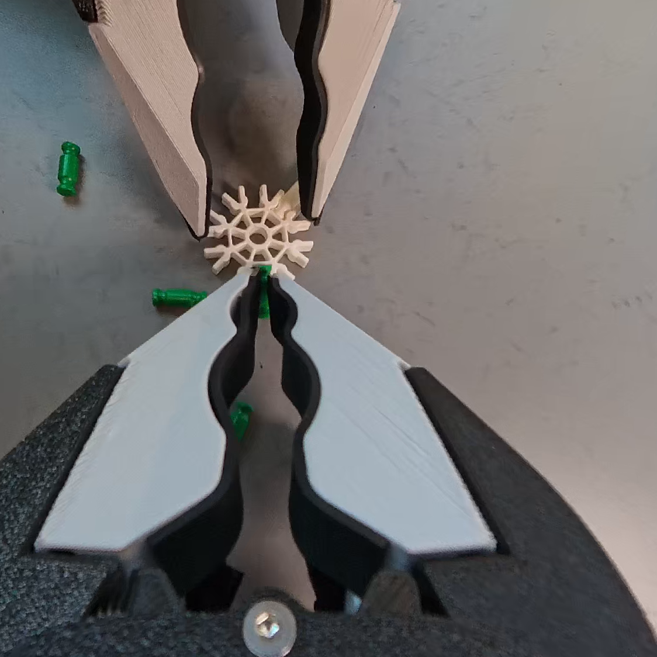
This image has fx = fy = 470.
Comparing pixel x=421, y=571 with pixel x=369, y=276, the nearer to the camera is pixel x=421, y=571.
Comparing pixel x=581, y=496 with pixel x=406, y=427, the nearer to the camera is pixel x=406, y=427.
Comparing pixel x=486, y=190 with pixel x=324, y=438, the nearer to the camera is pixel x=324, y=438.
